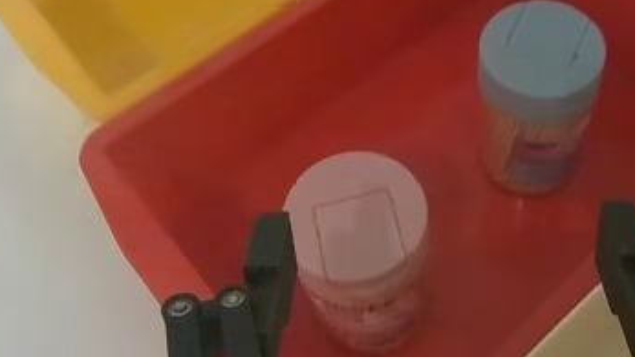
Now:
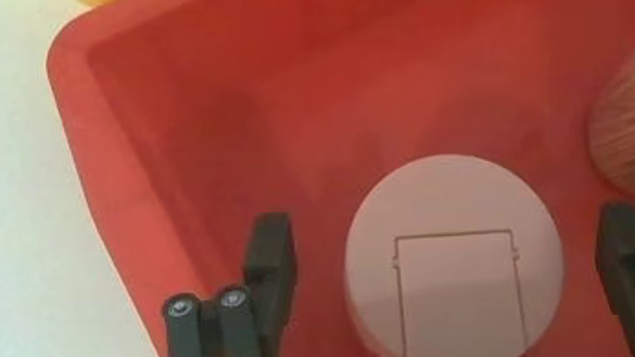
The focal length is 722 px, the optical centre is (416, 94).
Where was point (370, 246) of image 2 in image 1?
[300, 215]
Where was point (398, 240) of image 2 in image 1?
[317, 208]
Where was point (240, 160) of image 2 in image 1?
[229, 229]
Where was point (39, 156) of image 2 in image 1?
[81, 257]
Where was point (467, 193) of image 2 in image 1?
[359, 172]
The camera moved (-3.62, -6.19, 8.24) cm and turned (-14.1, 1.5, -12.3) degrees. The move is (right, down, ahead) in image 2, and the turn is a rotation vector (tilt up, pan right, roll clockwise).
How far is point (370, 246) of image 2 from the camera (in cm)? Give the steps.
In image 1: (300, 215)
Lens distortion: small
With the camera's turn undone = (300, 215) rotated by (14.1, -1.5, 12.3) degrees = (277, 8)
Parallax in y = 8 − 246 = -238 px
Pixels from centre = 8 − 94 = -86 px
Depth = (focal length × move down − pixels from centre × move ahead) ÷ parallax = (722 × (-6.19) − (-86) × 8.24) ÷ (-238) = (-4469.18 − (-708.64)) ÷ (-238) = -3760.54 ÷ (-238) = 15.8 cm
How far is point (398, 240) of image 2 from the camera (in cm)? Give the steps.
In image 1: (317, 208)
Lens distortion: small
With the camera's turn undone = (317, 208) rotated by (14.1, -1.5, 12.3) degrees = (295, 5)
Parallax in y = 5 − 240 = -235 px
Pixels from centre = 5 − 94 = -89 px
Depth = (focal length × move down − pixels from centre × move ahead) ÷ parallax = (722 × (-6.19) − (-89) × 8.24) ÷ (-235) = (-4469.18 − (-733.36)) ÷ (-235) = -3735.82 ÷ (-235) = 15.9 cm
